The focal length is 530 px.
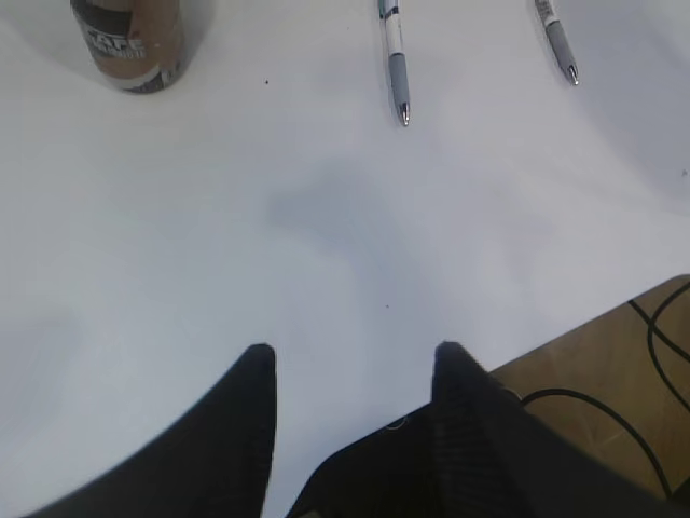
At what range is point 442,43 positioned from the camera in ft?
1.383

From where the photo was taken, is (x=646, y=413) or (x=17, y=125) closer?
(x=17, y=125)

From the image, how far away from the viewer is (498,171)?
405mm

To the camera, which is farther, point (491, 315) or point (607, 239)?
point (607, 239)

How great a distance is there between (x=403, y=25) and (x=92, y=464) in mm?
369

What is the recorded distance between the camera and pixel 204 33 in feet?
1.243

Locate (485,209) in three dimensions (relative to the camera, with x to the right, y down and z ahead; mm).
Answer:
(104, -24, 395)

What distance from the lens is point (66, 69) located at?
0.351 meters

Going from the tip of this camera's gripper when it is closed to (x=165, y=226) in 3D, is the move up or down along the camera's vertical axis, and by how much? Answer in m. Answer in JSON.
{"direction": "up", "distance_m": 0.042}

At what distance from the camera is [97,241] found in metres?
0.331

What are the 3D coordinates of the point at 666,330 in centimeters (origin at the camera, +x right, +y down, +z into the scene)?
(77.7, 21.6, 129.8)

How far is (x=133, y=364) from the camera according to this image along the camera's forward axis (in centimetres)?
31.9

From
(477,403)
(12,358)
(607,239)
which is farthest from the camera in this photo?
(607,239)

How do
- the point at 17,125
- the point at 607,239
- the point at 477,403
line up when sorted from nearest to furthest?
the point at 477,403, the point at 17,125, the point at 607,239

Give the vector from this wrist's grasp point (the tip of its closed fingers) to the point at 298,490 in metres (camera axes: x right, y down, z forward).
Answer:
(-0.031, 0.118, 0.202)

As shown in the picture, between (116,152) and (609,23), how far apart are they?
1.364 feet

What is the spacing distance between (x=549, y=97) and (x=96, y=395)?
39.0 cm

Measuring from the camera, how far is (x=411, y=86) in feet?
1.332

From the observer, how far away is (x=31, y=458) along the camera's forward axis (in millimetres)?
297

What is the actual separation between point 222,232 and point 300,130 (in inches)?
3.65

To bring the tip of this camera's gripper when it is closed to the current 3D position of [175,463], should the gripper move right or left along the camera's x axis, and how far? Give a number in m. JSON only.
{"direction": "left", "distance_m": 0.026}

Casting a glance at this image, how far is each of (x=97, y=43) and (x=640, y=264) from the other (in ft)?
1.333

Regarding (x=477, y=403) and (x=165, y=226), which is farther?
(x=165, y=226)

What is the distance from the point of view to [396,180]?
385 mm

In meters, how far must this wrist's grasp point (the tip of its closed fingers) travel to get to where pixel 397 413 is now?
0.242

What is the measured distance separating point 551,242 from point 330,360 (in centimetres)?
19.0

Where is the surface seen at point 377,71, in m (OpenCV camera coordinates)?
(0.024, -0.128, 0.403)
